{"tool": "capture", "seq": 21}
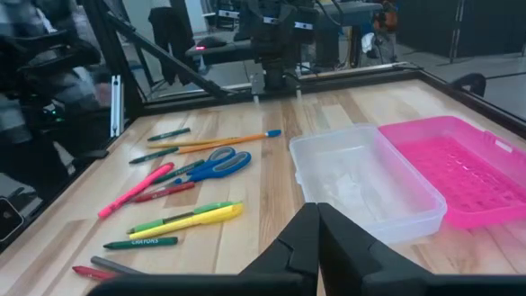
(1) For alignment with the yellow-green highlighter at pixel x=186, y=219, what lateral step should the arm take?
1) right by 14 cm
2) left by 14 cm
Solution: 2
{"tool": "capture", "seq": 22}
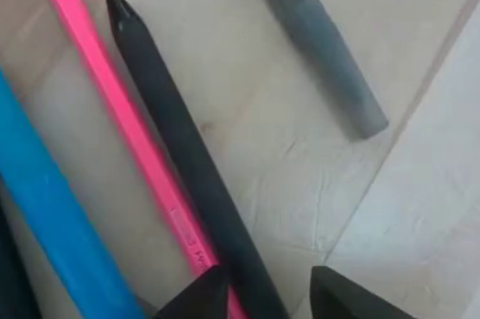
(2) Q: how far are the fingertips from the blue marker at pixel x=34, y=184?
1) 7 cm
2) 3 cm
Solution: 1
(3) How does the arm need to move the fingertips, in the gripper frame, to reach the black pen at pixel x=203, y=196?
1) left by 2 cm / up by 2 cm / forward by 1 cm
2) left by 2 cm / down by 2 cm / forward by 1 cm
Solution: 1
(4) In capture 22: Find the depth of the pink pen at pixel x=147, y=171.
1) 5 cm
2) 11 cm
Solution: 2
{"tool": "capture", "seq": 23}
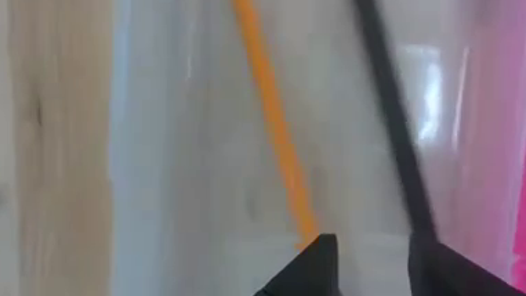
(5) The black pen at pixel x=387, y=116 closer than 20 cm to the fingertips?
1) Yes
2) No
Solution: 1
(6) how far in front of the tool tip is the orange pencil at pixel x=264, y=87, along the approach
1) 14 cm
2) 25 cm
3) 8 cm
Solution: 3
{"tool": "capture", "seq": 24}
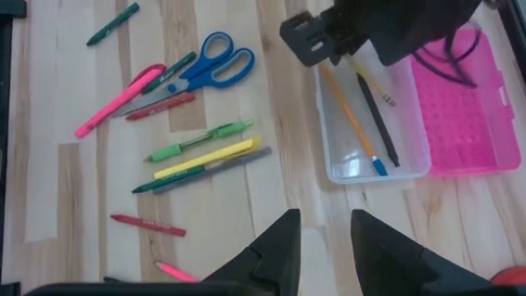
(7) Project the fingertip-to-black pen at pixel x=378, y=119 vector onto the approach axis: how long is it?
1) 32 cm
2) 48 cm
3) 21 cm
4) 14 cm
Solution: 1
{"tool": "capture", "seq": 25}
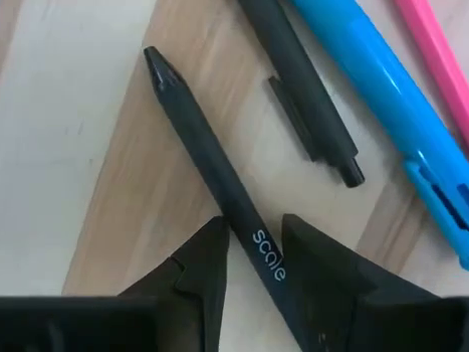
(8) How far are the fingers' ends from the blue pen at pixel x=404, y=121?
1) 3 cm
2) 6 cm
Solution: 2
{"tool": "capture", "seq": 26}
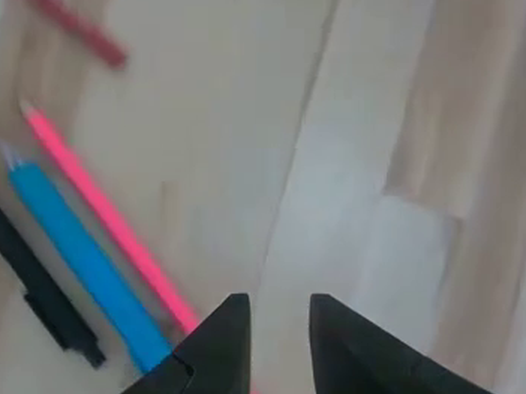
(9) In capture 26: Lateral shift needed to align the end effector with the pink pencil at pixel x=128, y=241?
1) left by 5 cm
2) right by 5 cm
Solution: 1
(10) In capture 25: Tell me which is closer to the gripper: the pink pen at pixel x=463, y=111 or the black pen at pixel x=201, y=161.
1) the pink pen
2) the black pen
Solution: 2
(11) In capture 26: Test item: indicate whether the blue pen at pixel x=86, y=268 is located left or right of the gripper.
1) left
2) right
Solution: 1
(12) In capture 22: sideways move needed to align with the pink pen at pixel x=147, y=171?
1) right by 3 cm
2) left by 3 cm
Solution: 2
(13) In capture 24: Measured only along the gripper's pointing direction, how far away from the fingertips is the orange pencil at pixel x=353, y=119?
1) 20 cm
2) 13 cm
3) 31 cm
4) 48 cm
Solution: 3
